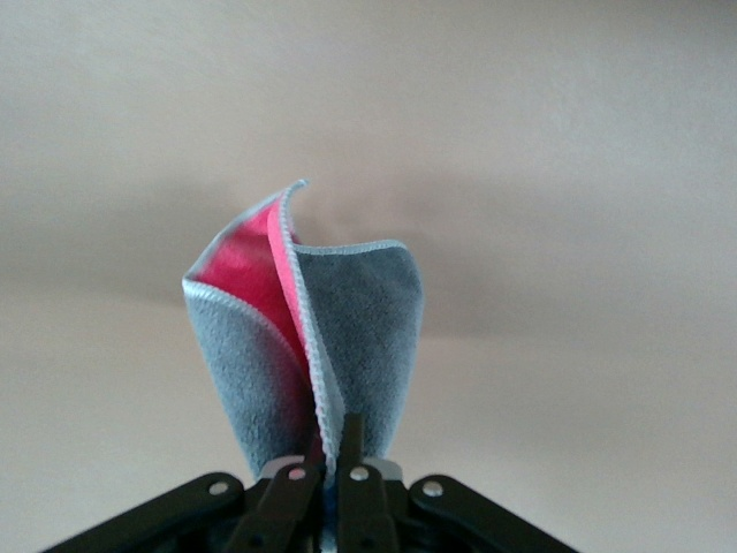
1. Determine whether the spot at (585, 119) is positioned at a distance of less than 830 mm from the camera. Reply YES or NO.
YES.
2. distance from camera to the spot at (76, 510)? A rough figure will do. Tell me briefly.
About 478 mm.
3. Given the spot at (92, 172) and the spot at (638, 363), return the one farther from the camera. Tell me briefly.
Farther: the spot at (638, 363)
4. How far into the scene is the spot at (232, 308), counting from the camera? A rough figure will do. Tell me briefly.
Depth: 172 mm.
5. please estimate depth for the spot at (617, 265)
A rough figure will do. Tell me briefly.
Maybe 428 mm.
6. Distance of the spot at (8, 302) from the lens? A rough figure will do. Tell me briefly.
Roughly 389 mm.
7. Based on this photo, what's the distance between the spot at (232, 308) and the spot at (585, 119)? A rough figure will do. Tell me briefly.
344 mm
